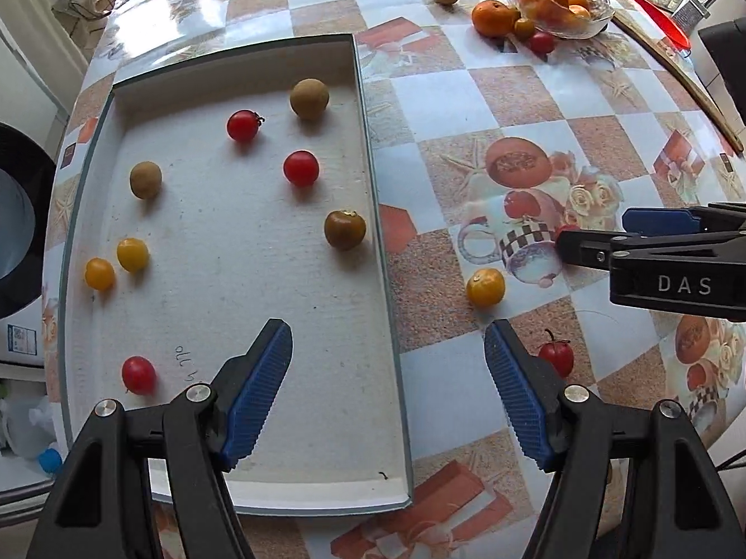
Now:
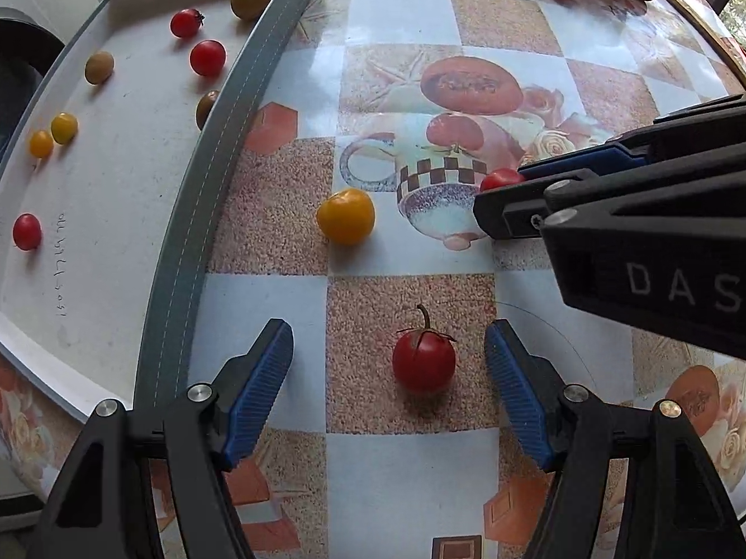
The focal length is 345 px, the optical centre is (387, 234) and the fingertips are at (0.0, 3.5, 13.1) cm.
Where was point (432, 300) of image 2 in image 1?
[543, 322]
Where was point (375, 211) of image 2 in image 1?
[505, 281]
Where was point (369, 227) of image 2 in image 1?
[503, 292]
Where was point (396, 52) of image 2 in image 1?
[458, 143]
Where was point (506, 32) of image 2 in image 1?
[523, 106]
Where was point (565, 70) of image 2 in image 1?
[569, 131]
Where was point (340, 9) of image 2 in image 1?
[389, 100]
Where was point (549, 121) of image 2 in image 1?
[571, 179]
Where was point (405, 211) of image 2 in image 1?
[511, 271]
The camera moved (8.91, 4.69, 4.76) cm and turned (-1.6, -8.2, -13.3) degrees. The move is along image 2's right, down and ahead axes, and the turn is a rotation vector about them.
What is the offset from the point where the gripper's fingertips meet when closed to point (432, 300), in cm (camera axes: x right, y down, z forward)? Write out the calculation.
Same point in image 1: (543, 322)
Lens distortion: too large to triangulate
Estimated depth: about 13.0 cm
Right of the camera = (x - centre x) * depth / focal length = (432 - 387) * 13.0 / 345 = 1.7 cm
Down from the camera = (y - centre y) * depth / focal length = (300 - 234) * 13.0 / 345 = 2.5 cm
Offset = (right, down, depth) - fingertips = (1.7, 2.5, 13.0) - (0.0, 3.5, 13.1) = (1.7, -1.0, -0.1) cm
Between the fingers? yes
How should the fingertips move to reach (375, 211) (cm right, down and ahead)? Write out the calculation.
Same point in image 1: (505, 281)
Lens distortion: small
Without the rotation = (505, 281) rotated by (1.6, 8.2, 13.3) degrees = (548, 307)
Disparity in x = 548 - 375 = 173 px
Pixels from centre = 548 - 387 = 161 px
Depth = (focal length * move right - pixels from centre * move ahead) / disparity = (345 * 8.91 - 161 * 4.76) / 173 = (3073.95 - 766.36) / 173 = 2307.59 / 173 = 13.3 cm
Right of the camera = (x - centre x) * depth / focal length = (375 - 387) * 13.3 / 345 = -0.5 cm
Down from the camera = (y - centre y) * depth / focal length = (211 - 234) * 13.3 / 345 = -0.9 cm
Offset = (right, down, depth) - fingertips = (-0.5, -0.9, 13.3) - (0.0, 3.5, 13.1) = (-0.5, -4.4, 0.2) cm
Between the fingers? no
